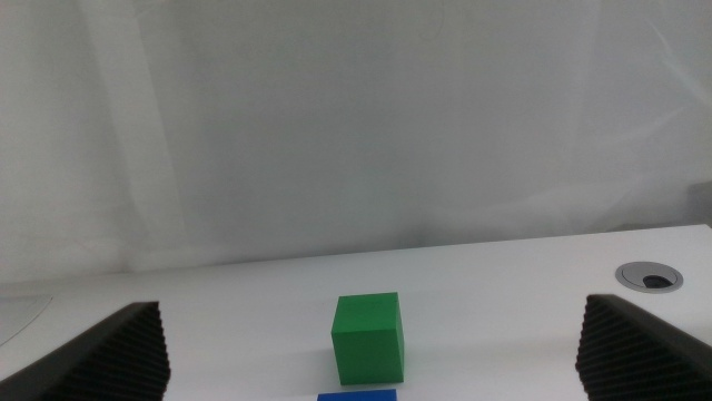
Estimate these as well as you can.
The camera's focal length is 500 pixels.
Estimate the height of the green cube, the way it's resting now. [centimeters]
About 5.5 centimeters.

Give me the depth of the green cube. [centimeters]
About 37.3 centimeters.

